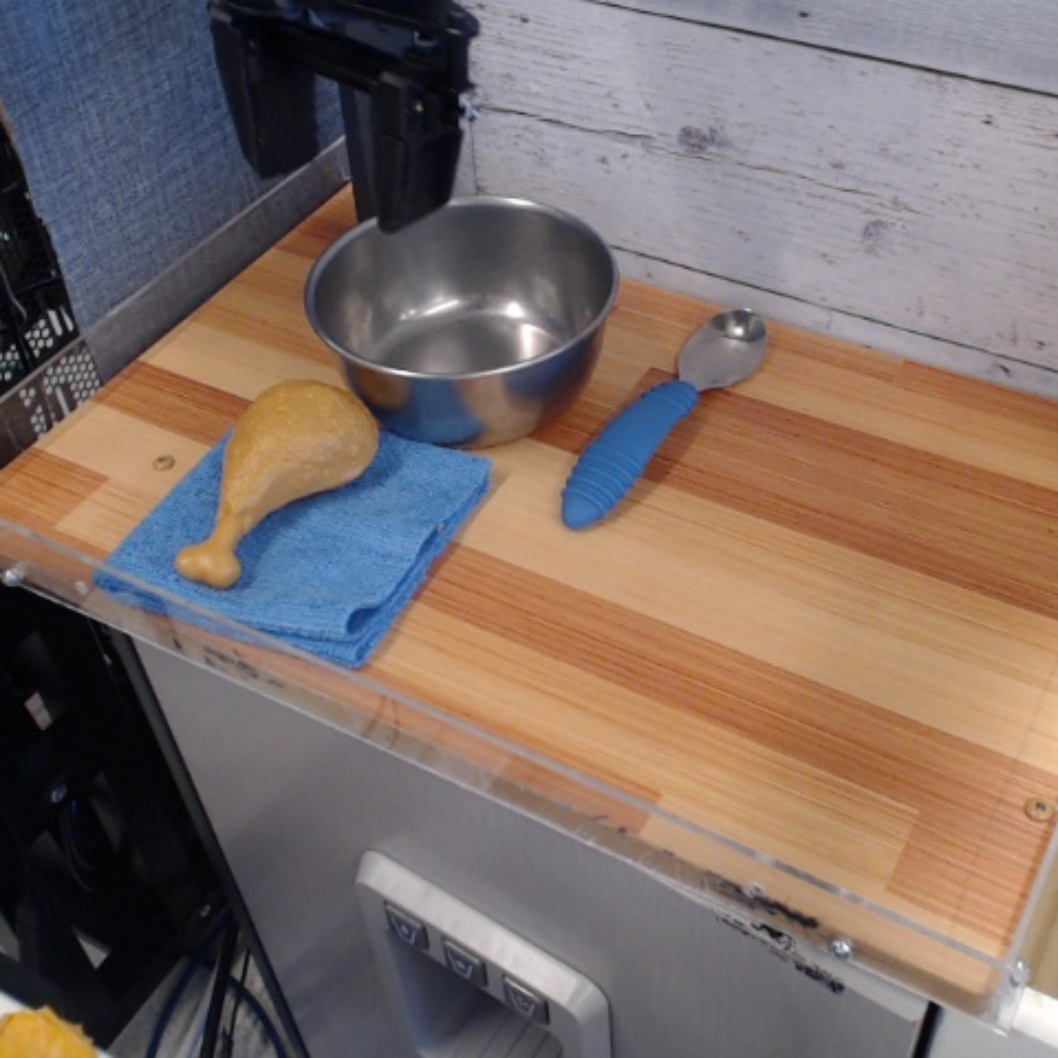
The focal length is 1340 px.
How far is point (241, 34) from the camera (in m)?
0.403
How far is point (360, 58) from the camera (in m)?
0.393
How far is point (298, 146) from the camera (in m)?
0.443
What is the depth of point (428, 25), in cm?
36.8
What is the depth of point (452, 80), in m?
0.378
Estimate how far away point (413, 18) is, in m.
0.371
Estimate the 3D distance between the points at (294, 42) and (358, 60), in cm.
2.7
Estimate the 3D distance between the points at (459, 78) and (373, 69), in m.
0.030
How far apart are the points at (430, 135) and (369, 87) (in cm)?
2.5
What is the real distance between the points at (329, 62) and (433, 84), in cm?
4.0
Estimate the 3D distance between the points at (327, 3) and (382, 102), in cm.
3.1
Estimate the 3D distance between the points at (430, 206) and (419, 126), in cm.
3.7
